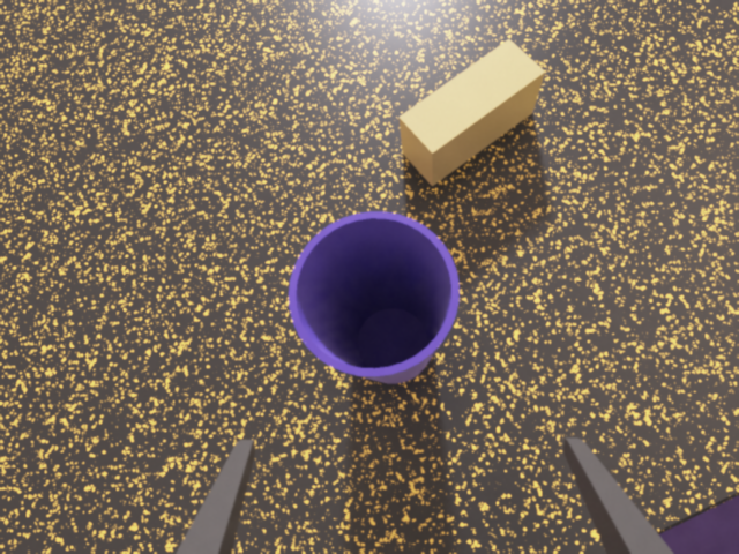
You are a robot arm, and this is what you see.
In this picture, how far from the camera is the block located at 470,111?
Answer:
roughly 314 mm
Say the depth of the point at 702,181.
Answer:
roughly 329 mm
What is the distance between the camera and the cup located at 374,296?
Answer:
roughly 299 mm
Please tell me the depth of the point at 334,417 as seen from the camera.
Answer:
roughly 310 mm
At what distance from the camera does the point at 112,488 appear?
Answer:
roughly 312 mm
Order the point at 184,140 and the point at 355,529 by distance to the camera: which is closest?
Answer:
the point at 355,529
Say the depth of the point at 293,517.
Answer:
roughly 296 mm
Depth estimate for the point at 380,296, please.
Answer:
roughly 301 mm
